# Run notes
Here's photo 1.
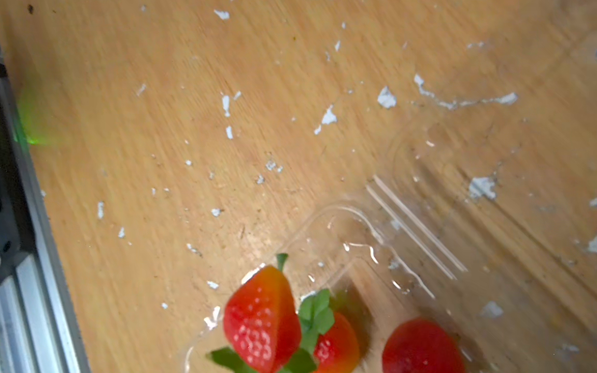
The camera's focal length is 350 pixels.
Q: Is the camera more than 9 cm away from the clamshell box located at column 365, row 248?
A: yes
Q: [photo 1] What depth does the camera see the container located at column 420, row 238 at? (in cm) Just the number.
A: 14.2
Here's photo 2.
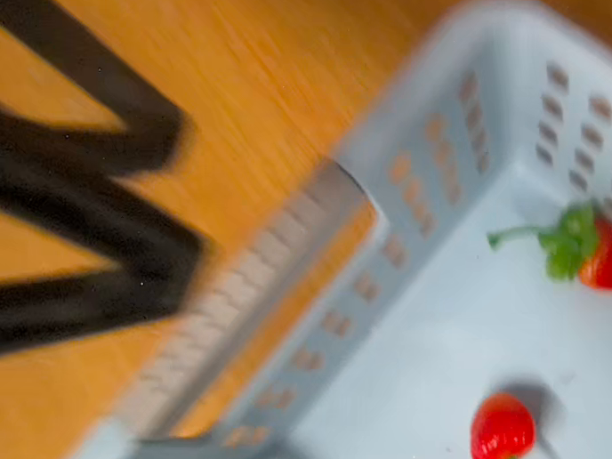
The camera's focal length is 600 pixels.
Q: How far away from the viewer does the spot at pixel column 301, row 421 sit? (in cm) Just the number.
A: 22.7
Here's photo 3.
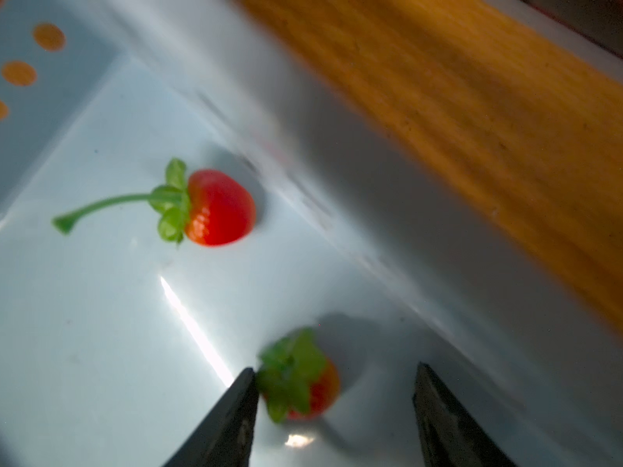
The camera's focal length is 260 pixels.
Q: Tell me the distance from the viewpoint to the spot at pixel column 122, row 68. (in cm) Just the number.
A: 11.1
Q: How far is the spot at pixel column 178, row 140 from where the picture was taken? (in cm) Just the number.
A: 11.0
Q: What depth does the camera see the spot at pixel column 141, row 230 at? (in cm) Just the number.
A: 11.3
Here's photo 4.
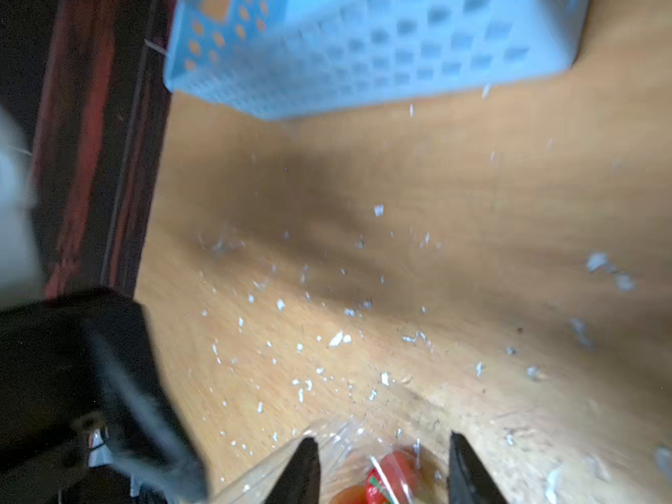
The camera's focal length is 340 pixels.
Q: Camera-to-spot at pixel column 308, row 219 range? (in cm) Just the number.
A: 26.5
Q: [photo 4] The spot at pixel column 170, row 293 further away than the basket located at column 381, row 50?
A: yes
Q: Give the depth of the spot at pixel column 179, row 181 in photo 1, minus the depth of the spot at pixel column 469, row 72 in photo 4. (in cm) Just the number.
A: 3.5
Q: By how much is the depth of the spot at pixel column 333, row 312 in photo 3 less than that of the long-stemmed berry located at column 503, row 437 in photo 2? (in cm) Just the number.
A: 8.1
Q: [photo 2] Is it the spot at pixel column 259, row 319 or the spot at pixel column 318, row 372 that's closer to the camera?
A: spot at pixel column 259, row 319
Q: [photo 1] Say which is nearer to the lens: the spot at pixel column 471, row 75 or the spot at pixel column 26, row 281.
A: spot at pixel column 471, row 75
